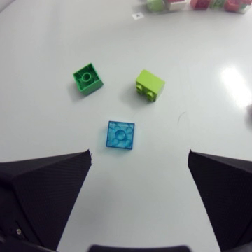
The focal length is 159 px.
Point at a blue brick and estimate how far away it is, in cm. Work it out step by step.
Pixel: (119, 134)
Edge pixels: (107, 133), (133, 136)
Size in the image = sqrt((133 - 107)^2 + (136 - 133)^2) = 26 px
Physical size ≈ 3.1 cm
Distance from the camera = focal length * physical size / size in the image = 159 * 3.1 / 26 = 19.0 cm
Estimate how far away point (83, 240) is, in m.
0.180
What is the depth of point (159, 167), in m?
0.198
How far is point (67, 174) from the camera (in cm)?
7.4
